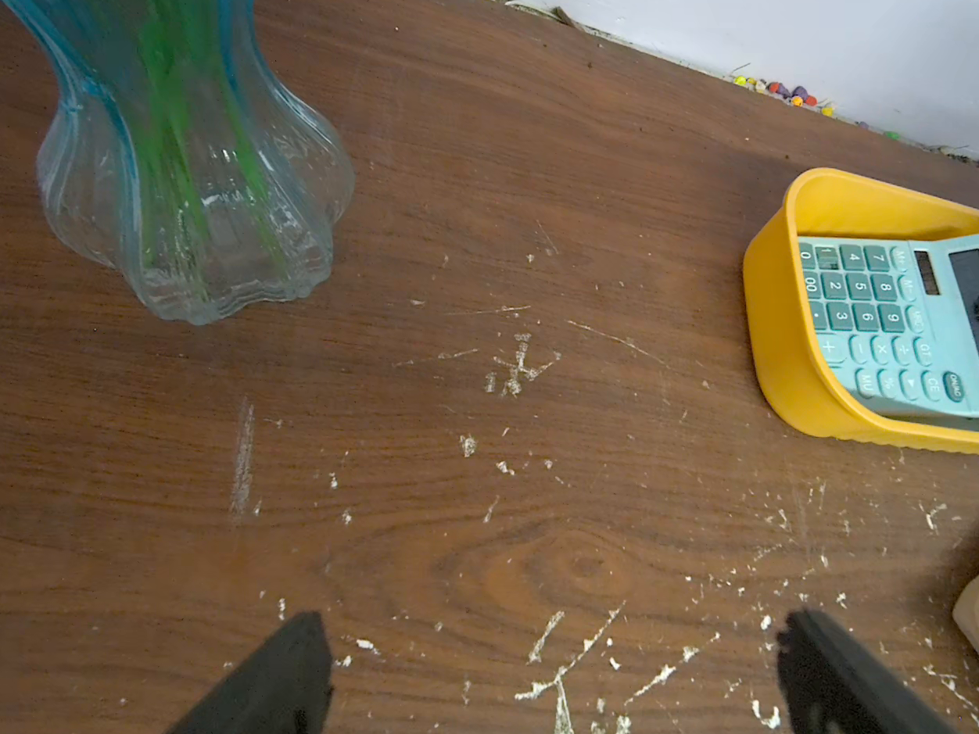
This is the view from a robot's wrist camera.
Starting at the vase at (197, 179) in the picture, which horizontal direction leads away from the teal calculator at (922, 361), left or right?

left

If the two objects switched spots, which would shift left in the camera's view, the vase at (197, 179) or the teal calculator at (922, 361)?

the teal calculator

